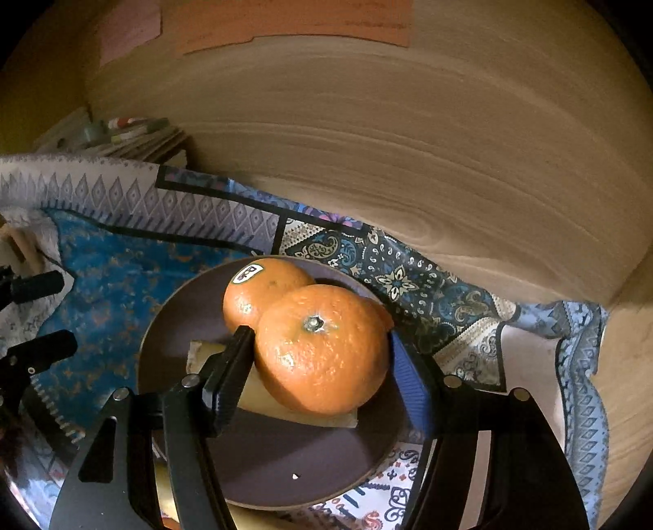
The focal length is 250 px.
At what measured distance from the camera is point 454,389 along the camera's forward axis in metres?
0.07

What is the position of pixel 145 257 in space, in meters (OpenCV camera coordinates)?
(-0.168, -0.012, 0.201)

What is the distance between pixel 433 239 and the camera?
0.21 m

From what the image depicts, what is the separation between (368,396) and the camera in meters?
0.10

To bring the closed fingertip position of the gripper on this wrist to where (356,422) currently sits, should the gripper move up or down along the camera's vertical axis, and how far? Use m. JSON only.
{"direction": "down", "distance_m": 0.058}

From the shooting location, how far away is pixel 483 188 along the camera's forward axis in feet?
0.52

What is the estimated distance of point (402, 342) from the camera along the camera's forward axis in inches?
3.77

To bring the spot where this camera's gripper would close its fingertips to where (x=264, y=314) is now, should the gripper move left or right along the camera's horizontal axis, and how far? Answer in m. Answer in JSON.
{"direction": "left", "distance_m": 0.026}

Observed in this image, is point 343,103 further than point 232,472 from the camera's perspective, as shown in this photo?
Yes

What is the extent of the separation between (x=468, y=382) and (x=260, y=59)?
315 mm

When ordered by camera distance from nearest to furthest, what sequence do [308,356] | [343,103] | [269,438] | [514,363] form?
[308,356]
[269,438]
[343,103]
[514,363]

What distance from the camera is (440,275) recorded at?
195 millimetres

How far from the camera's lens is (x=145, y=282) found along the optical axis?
0.21 m

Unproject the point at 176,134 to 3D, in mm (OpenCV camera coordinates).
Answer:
(-154, -146, 211)

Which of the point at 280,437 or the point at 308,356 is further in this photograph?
the point at 280,437

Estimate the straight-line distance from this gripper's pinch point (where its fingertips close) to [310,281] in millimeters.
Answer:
46

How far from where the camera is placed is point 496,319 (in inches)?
7.67

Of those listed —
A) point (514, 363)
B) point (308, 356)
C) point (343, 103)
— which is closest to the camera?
point (308, 356)

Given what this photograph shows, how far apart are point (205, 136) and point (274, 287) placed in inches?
7.42

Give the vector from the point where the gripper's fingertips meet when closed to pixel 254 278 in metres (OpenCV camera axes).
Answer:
(-0.041, -0.031, 0.020)

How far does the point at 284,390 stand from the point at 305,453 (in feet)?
0.24

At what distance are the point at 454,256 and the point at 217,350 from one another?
0.695 feet

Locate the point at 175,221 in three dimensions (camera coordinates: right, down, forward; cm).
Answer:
(-12.8, -4.4, 19.5)

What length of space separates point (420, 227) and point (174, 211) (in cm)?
21.8

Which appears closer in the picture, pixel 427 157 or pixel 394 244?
pixel 427 157

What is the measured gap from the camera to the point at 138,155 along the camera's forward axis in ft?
0.57
